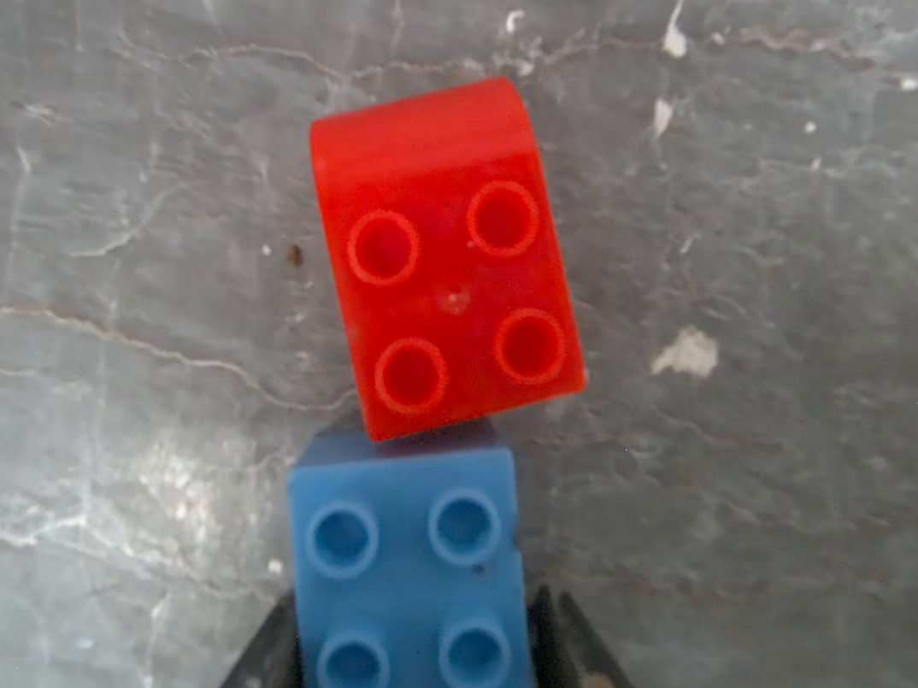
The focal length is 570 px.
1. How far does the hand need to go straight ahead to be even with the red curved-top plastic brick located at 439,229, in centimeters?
0.9 centimeters
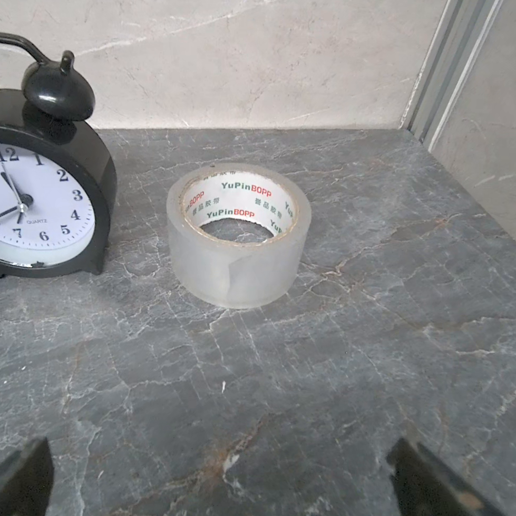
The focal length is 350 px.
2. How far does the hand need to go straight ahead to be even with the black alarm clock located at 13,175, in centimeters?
13.4 centimeters
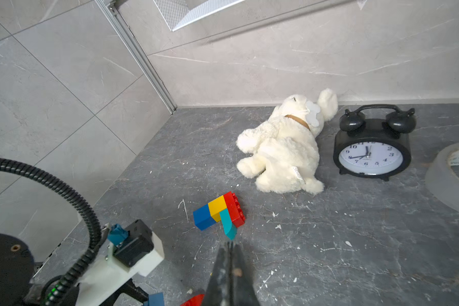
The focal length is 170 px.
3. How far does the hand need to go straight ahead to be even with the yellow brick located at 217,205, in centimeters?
21.8 centimeters
